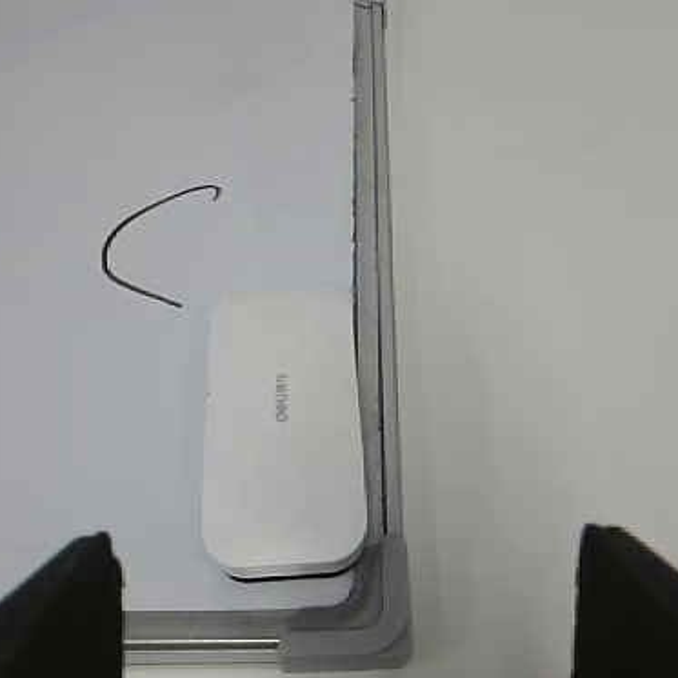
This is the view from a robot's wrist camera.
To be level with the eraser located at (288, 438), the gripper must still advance 24 centimeters.
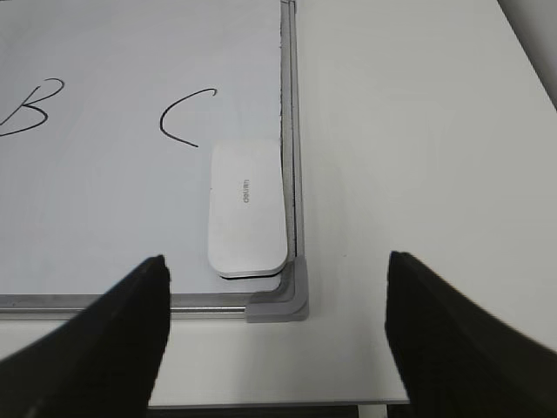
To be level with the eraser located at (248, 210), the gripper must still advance 23 centimeters.
